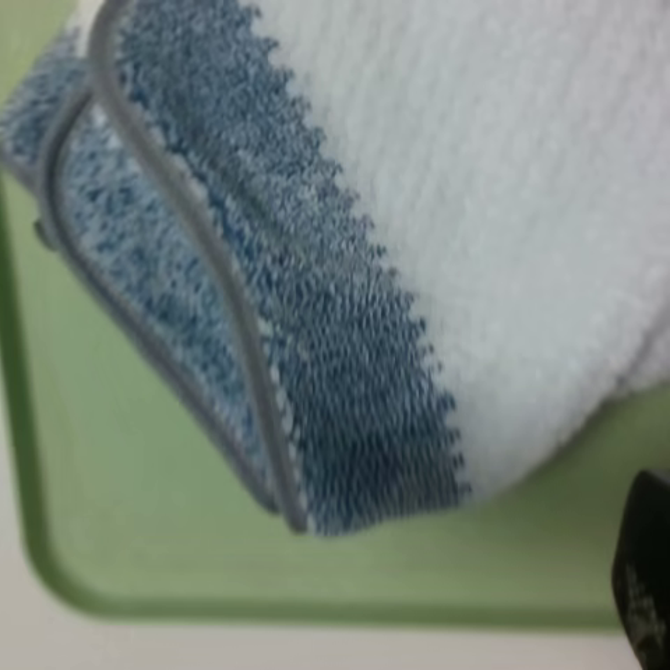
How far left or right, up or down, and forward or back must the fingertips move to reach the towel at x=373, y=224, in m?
right 0.036, up 0.015, forward 0.120

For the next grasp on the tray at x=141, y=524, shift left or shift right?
left

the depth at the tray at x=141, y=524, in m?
0.332

